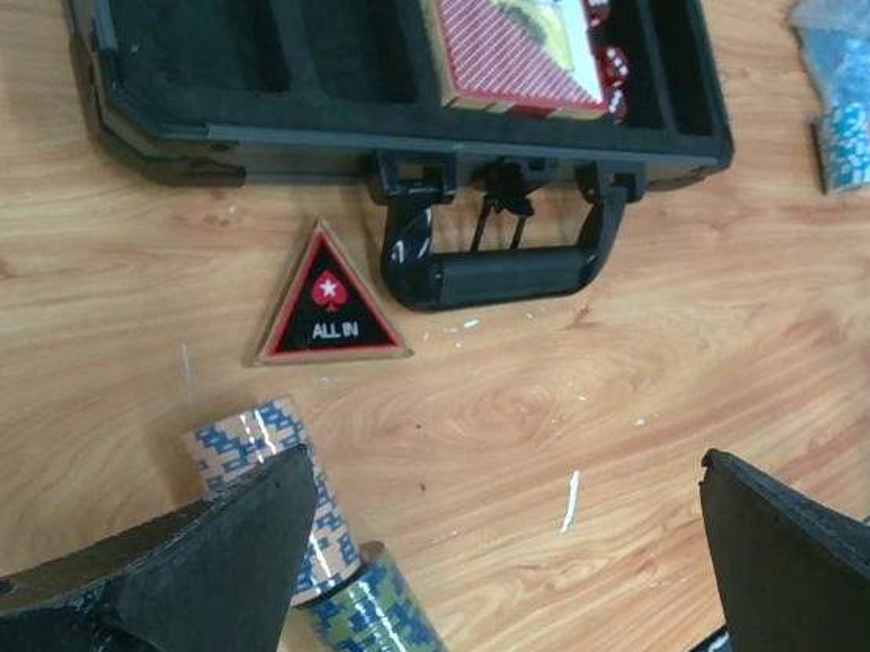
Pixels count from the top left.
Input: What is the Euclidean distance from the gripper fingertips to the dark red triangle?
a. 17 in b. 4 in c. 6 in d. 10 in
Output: c
